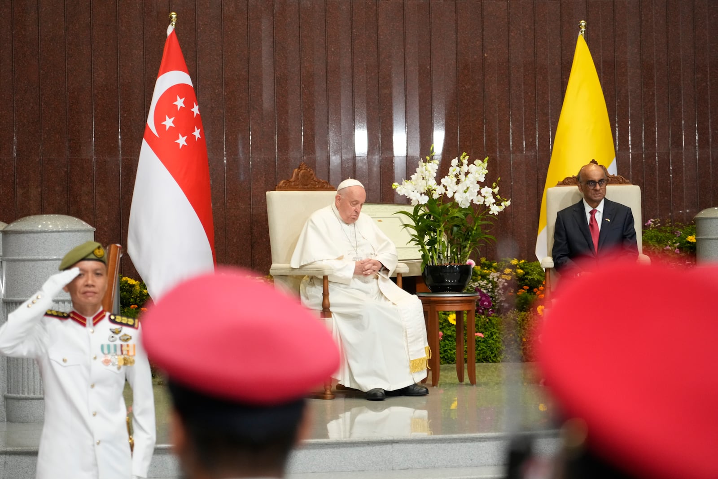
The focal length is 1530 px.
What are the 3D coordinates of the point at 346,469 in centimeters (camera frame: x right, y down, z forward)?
(-7, 126, 837)

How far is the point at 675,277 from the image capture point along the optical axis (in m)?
1.15

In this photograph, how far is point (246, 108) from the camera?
17.3m

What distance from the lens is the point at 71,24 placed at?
16.8 meters

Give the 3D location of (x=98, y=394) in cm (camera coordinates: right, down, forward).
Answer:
(-87, 52, 515)

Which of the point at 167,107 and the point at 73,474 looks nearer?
the point at 73,474

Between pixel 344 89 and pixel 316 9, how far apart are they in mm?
964

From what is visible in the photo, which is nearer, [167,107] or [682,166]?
[167,107]

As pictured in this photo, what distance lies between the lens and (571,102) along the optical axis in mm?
15680

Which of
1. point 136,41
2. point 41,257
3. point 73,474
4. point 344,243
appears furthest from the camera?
point 136,41

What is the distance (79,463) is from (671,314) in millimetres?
4058

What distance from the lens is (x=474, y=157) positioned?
18.1 m

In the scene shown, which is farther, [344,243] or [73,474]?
[344,243]

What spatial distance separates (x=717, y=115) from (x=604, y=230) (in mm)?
7466

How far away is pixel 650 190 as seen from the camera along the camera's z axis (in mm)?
18250

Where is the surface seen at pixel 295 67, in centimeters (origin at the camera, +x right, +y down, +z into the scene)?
(-72, -196, 1744)

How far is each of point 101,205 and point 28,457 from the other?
8.93 metres

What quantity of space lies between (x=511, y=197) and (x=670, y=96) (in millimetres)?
2278

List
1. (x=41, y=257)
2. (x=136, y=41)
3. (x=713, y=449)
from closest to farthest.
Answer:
(x=713, y=449)
(x=41, y=257)
(x=136, y=41)

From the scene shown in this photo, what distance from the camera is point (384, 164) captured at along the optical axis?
1770cm

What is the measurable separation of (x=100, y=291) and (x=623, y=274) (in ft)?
13.8

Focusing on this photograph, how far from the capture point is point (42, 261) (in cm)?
940

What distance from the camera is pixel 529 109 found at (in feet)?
59.2
